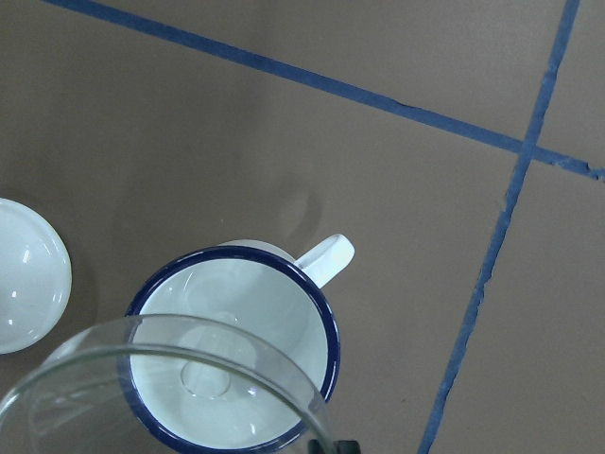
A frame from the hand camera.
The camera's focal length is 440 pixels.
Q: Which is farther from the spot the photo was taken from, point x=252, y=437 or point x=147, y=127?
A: point x=147, y=127
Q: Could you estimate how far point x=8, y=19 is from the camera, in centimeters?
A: approx. 29.8 centimetres
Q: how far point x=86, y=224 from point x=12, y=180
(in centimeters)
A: approx. 5.9 centimetres
